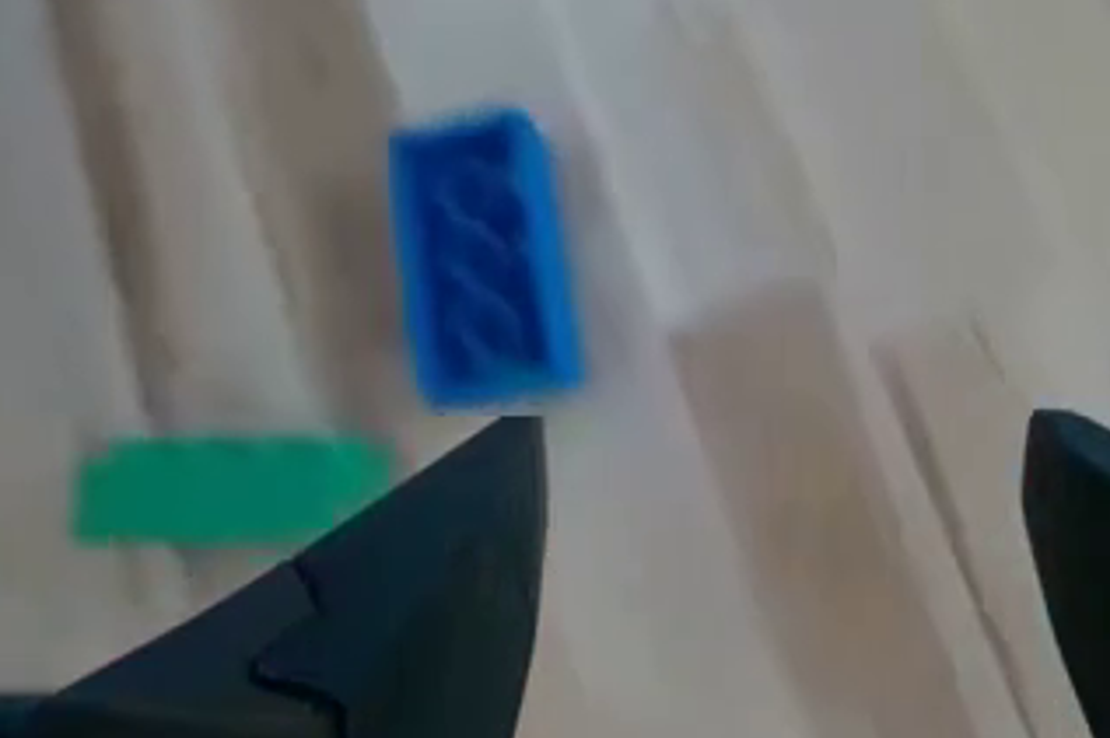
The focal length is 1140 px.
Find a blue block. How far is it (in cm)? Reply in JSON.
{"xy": [470, 169], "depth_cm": 26.1}
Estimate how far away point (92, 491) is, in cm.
25.1
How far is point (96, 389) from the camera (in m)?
0.291
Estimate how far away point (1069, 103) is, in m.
0.266
